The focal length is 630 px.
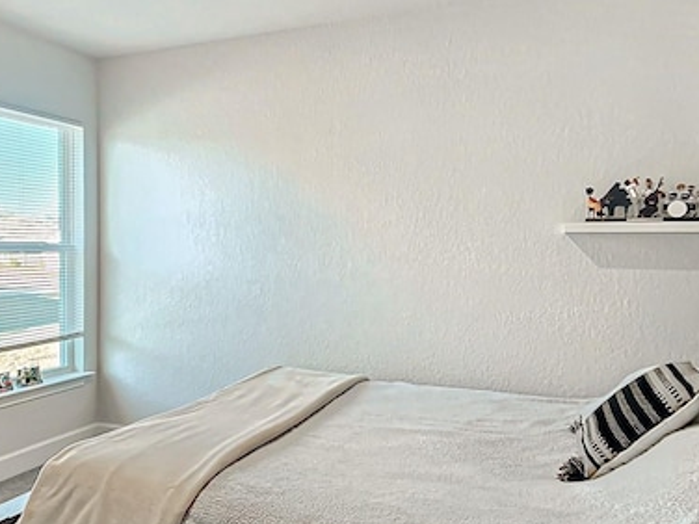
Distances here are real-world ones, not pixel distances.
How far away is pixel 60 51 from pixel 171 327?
1.85 m

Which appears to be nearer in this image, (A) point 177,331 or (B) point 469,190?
(B) point 469,190

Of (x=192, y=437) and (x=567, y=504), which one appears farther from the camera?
(x=192, y=437)

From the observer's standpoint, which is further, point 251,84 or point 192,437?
point 251,84

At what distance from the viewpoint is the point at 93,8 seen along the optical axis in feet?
10.3

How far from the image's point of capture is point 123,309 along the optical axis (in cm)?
402

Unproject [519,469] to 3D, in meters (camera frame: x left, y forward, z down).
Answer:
(-0.51, 1.97, 0.63)

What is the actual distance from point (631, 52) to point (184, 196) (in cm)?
253

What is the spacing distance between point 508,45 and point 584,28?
0.35 metres

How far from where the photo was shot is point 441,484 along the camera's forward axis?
180cm

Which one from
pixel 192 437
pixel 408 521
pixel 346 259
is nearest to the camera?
pixel 408 521

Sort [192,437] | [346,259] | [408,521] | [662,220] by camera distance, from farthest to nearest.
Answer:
[346,259] > [662,220] > [192,437] > [408,521]

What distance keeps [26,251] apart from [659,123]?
3412 millimetres

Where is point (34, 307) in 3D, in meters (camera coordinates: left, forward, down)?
(1.90, 3.66, 0.27)

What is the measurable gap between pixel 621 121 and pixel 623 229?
1.79 feet

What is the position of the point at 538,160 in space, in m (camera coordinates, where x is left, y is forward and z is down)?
(-0.92, 3.17, -0.50)

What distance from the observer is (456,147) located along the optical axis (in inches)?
130

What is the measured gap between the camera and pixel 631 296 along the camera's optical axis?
120 inches

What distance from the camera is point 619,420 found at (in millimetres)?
1975

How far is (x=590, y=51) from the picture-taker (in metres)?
3.07

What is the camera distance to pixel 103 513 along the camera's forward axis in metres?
1.70

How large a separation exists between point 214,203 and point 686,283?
2.51 m

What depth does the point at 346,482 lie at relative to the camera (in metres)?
1.78
